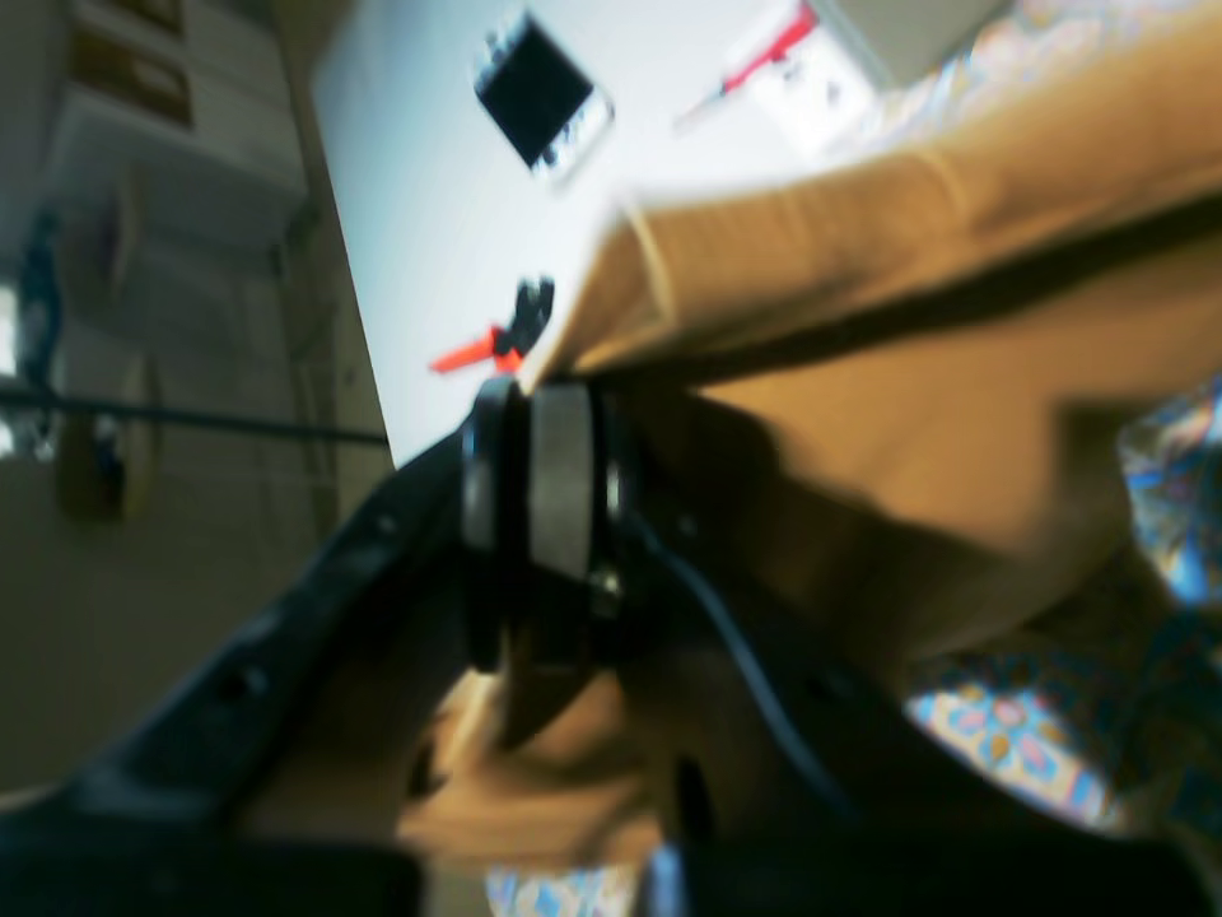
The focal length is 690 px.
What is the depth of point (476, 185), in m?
0.886
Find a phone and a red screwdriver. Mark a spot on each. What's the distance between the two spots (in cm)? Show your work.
Phone: pixel (549, 106), depth ≈ 78.6 cm
Red screwdriver: pixel (741, 78), depth ≈ 58.6 cm
Gap across the image ≈ 18.1 cm
Depth gap = 78.6 - 58.6 = 20.0 cm
Total distance = √(gap across the image² + depth gap²) = √(18.1² + 20.0²) = 27.0 cm
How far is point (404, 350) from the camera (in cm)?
98.2
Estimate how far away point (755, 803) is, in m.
0.063
